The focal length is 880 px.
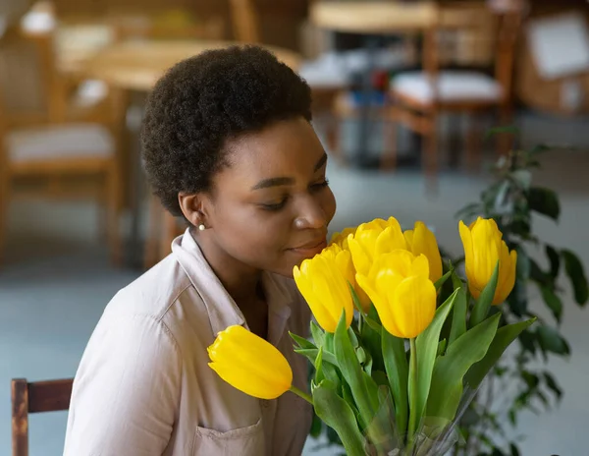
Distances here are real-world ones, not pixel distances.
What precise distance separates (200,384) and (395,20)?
3819mm

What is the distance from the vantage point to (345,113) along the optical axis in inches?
213

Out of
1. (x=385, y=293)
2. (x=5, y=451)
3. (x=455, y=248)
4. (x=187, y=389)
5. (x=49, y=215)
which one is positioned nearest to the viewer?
(x=385, y=293)

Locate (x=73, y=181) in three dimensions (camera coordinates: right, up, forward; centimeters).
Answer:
(-116, 24, 461)

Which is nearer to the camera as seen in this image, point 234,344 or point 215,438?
point 234,344

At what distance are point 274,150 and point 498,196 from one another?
0.53m

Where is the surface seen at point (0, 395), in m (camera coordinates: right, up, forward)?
(-0.87, -0.50, 2.61)

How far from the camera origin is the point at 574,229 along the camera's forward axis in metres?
4.14

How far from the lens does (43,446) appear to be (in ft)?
7.67

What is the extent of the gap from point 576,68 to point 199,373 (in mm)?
5303

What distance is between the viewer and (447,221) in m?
4.17

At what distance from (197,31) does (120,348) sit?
3.67 metres

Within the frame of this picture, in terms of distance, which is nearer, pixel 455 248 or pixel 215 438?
pixel 215 438

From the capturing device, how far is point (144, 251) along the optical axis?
383 centimetres

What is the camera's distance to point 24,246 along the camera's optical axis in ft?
12.9

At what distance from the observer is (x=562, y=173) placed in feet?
16.8

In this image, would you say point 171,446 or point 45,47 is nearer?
point 171,446

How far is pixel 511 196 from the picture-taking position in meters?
1.37

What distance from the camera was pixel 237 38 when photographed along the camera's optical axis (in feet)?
20.8

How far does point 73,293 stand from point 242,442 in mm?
2502

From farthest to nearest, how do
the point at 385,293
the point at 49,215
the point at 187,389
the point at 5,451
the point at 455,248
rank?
the point at 49,215 → the point at 455,248 → the point at 5,451 → the point at 187,389 → the point at 385,293

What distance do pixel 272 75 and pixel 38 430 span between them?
1722 mm

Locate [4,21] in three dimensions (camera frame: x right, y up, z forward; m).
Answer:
(-1.24, 0.88, 3.76)
